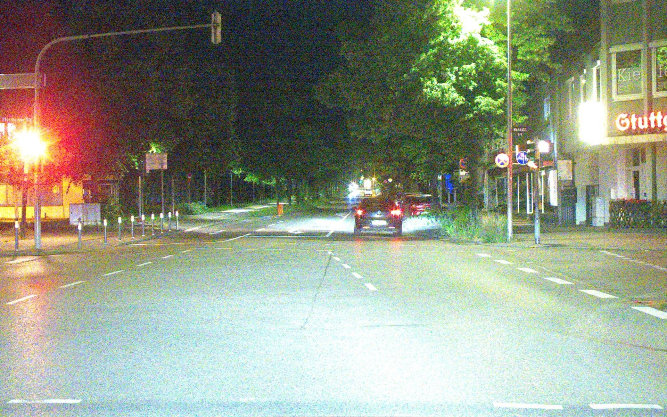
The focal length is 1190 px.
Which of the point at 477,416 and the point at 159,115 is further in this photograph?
the point at 159,115

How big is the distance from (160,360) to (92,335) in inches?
82.8

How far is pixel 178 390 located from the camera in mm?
9133

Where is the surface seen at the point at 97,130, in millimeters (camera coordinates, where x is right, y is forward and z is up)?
(-11192, 56985, 3531)

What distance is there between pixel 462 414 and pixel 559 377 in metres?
1.90

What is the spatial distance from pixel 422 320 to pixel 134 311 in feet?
12.4

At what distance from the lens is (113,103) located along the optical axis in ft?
195

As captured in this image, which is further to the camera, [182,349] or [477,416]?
[182,349]

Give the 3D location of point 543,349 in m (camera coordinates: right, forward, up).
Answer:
(2.09, 11.71, -1.42)

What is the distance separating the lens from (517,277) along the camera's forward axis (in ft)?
72.5

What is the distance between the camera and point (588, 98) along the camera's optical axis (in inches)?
1881

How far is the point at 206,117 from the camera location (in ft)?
224

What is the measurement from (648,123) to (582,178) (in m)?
11.9

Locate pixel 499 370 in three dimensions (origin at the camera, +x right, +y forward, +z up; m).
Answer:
(1.48, 10.42, -1.44)

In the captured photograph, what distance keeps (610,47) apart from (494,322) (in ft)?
101

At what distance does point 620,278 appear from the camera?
71.2 feet

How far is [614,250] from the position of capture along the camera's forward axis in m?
31.2

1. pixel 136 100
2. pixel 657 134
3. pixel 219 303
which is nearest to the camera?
pixel 219 303

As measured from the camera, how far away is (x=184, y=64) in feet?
216

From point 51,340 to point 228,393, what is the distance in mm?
3712

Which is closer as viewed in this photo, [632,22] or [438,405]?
[438,405]

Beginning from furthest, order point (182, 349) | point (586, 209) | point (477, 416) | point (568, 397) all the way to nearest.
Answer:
point (586, 209), point (182, 349), point (568, 397), point (477, 416)

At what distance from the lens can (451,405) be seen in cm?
858
